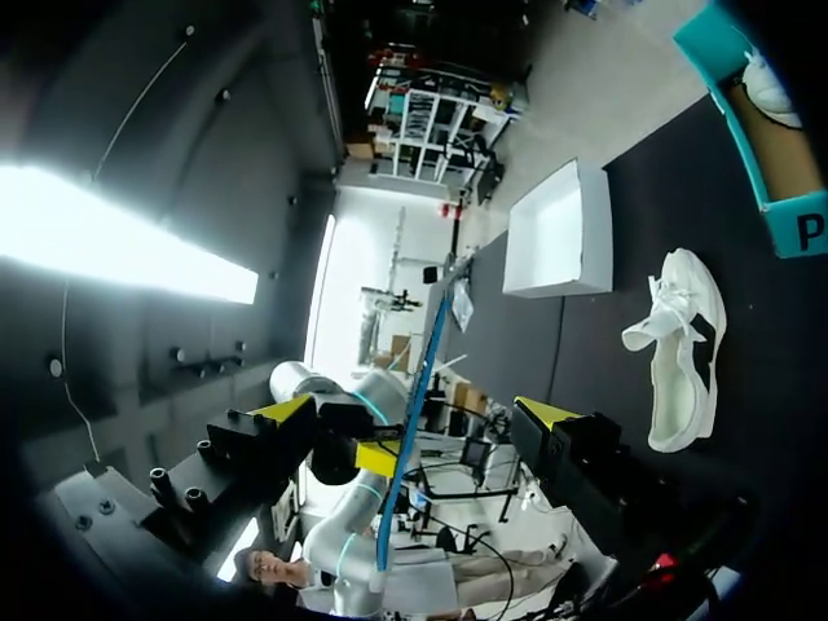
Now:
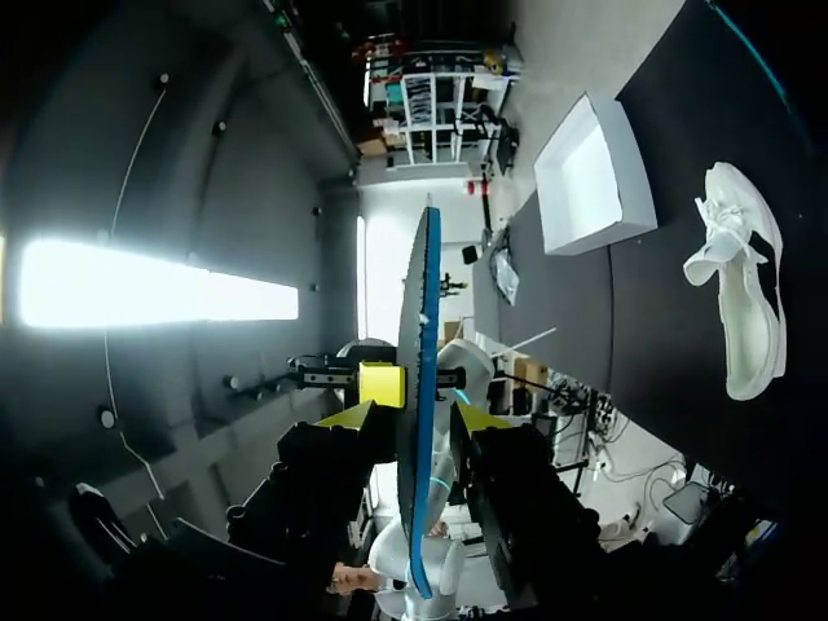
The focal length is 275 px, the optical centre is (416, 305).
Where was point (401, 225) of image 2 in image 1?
[370, 233]
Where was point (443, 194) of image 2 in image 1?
[416, 211]
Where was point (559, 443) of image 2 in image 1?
[490, 468]
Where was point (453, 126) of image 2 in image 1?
[443, 148]
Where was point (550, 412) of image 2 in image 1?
[485, 438]
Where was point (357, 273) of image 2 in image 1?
[318, 271]
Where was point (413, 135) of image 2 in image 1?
[402, 147]
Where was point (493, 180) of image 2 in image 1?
[468, 208]
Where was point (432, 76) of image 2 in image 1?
[437, 97]
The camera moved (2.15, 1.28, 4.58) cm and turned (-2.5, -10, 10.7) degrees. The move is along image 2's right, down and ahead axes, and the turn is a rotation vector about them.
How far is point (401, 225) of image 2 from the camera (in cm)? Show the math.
In image 1: (370, 233)
Lens distortion: small
Corrected for the turn = (370, 233) rotated by (2.5, 10, -10.7) degrees = (404, 227)
Shift in x = 404 − 401 = 3 px, too small to triangulate
Depth by eye ≈ 476.1 cm
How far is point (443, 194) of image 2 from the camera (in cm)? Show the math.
In image 1: (416, 211)
Lens distortion: small
Corrected for the turn = (416, 211) rotated by (2.5, 10, -10.7) degrees = (445, 194)
Shift in x = 445 − 443 = 2 px, too small to triangulate
Depth by eye ≈ 469.6 cm
